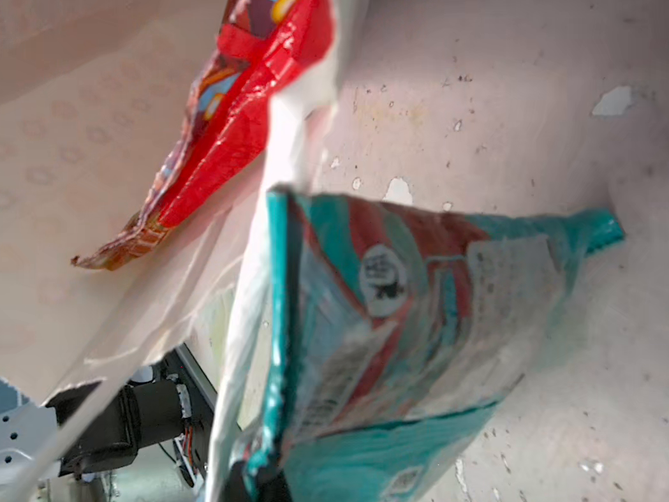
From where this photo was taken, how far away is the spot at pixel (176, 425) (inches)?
18.5 inches, roughly.

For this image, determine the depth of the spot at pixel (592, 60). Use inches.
Estimated at 7.0 inches.

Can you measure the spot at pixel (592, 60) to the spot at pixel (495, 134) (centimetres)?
4.1 centimetres or so.

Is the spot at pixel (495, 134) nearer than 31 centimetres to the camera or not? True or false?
true

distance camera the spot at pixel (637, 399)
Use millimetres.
It's 179 millimetres away.

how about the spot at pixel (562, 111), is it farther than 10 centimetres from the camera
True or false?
true

